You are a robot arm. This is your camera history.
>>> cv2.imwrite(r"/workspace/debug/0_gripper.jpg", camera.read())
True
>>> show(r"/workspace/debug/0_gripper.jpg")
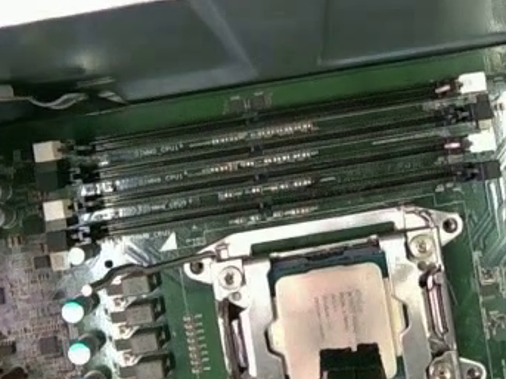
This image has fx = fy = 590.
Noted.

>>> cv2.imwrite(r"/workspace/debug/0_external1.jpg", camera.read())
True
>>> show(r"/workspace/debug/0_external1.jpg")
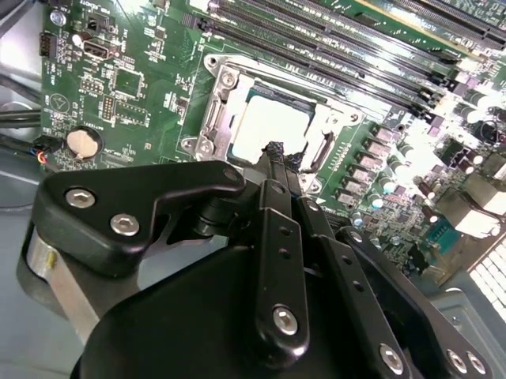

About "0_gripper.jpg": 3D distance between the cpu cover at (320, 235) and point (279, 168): 3 centimetres
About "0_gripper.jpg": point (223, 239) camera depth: 22 centimetres
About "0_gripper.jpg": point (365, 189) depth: 21 centimetres
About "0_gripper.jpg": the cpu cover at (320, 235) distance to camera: 21 centimetres
